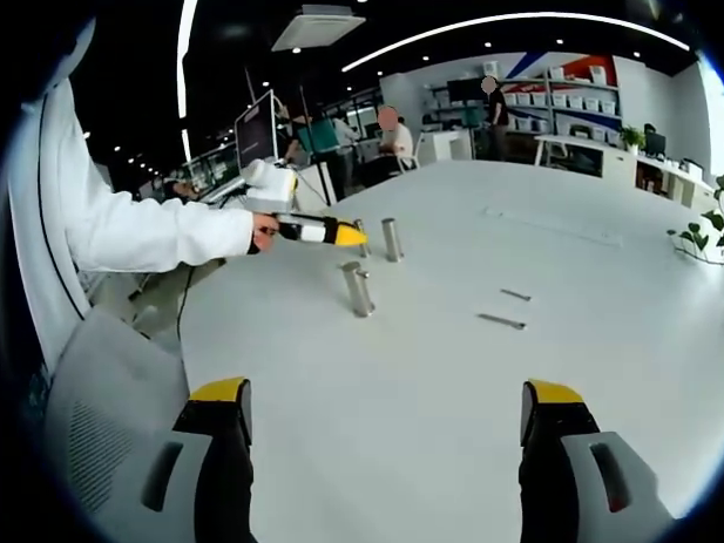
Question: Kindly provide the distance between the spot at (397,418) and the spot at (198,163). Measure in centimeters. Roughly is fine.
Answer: 559 cm.

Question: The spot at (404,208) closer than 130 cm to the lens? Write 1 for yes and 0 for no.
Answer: 1

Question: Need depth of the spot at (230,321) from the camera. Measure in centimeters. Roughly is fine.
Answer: 34 cm.

